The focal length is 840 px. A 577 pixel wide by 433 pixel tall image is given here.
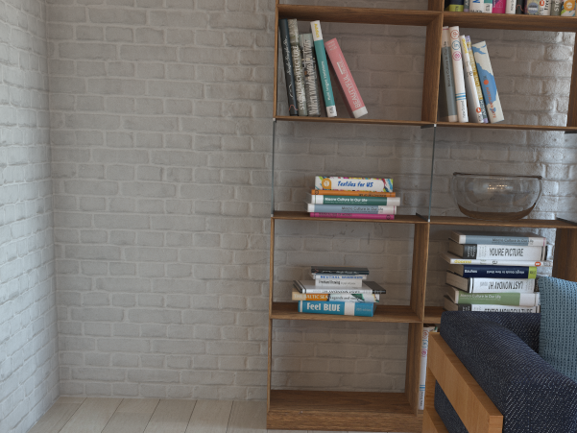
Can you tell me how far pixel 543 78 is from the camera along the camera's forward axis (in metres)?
3.87

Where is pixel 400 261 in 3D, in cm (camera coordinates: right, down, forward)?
(53, 21, 394)

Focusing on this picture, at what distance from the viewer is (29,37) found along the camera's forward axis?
11.8ft

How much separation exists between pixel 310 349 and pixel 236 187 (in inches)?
33.1

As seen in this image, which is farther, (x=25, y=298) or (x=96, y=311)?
(x=96, y=311)

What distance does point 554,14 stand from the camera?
3.52 meters

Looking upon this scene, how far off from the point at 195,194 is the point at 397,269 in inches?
39.5

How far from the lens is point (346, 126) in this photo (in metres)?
3.89

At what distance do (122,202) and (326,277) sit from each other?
1.02 metres

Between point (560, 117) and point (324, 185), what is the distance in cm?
117

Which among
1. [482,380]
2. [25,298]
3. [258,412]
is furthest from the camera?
[258,412]

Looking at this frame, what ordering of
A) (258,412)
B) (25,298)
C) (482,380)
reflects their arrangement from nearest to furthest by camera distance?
(482,380) < (25,298) < (258,412)

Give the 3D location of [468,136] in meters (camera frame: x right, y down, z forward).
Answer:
(0.83, -0.36, 3.89)

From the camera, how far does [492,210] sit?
3.56 meters

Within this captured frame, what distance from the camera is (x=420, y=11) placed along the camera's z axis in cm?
344

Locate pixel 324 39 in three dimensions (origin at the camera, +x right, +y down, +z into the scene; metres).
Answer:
(0.16, -0.77, 3.86)

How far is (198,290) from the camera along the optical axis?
13.0 feet

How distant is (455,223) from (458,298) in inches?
13.4

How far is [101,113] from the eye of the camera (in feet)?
12.8

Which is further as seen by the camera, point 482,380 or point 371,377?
point 371,377

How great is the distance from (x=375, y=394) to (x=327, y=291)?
638mm

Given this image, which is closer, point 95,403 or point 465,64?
point 465,64

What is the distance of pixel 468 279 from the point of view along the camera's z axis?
140 inches
